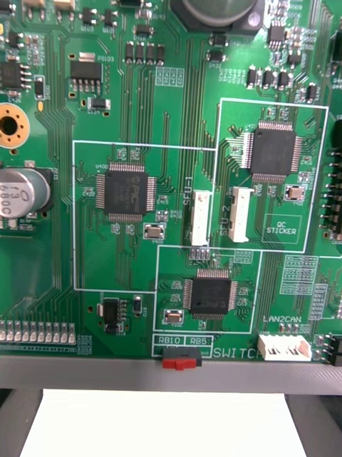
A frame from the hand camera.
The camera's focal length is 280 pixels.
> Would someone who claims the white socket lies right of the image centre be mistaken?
No
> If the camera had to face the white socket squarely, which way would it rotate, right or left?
Right
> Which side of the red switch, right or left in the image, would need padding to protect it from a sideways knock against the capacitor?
Left
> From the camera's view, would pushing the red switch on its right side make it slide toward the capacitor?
Yes
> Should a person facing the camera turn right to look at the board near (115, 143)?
Yes
